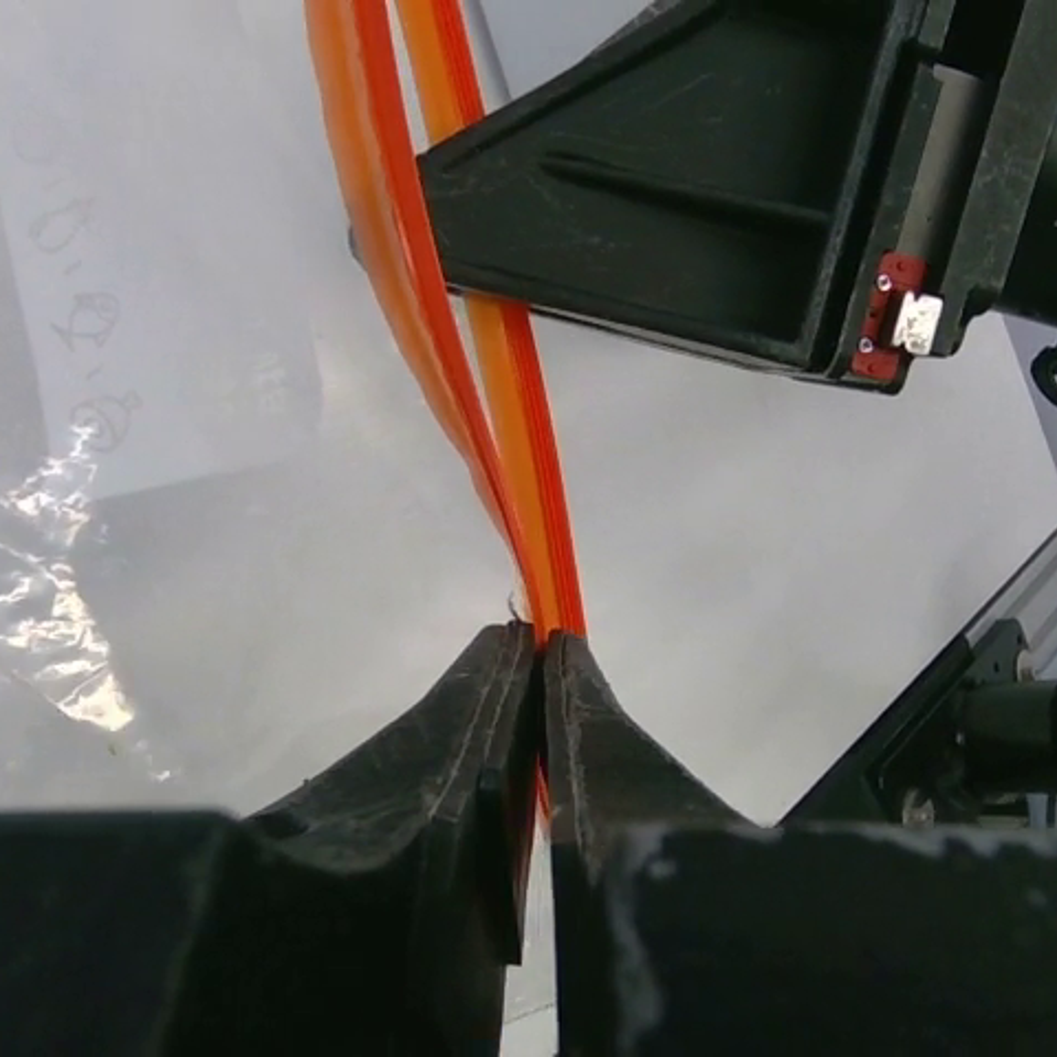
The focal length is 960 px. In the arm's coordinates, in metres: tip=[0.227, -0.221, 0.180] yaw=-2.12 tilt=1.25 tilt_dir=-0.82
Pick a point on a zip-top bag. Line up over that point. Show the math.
Zip-top bag: pixel (131, 507)
Going straight down, the gripper lands at: (180, 714)
Offset right in the image ≈ -0.022 m
Offset up in the image ≈ 0.059 m
Image right, in the arm's axes = (cos(yaw), sin(yaw)) = (cos(-2.12), sin(-2.12)) = (-0.522, -0.853)
Image up, in the arm's axes = (-sin(yaw), cos(yaw)) = (0.853, -0.522)
Move = offset right × image right + offset up × image up = -0.022 × (-0.522, -0.853) + 0.059 × (0.853, -0.522) = (0.062, -0.012) m
New position = tip + move = (0.227, -0.221) + (0.062, -0.012) = (0.289, -0.233) m
Distance to move = √(0.062² + (-0.012)²) = 0.063 m
Lined up before the move (within 0.02 m)? 0.063 ≥ 0.02, so no
